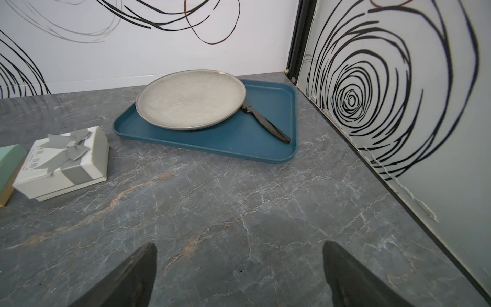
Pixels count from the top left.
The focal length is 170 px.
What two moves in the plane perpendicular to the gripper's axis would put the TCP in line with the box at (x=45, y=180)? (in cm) 22.4 cm to the left; 2.5 cm down.
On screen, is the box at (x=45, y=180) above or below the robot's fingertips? Above.
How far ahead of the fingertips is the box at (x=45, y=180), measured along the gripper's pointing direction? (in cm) Around 9.6 cm.
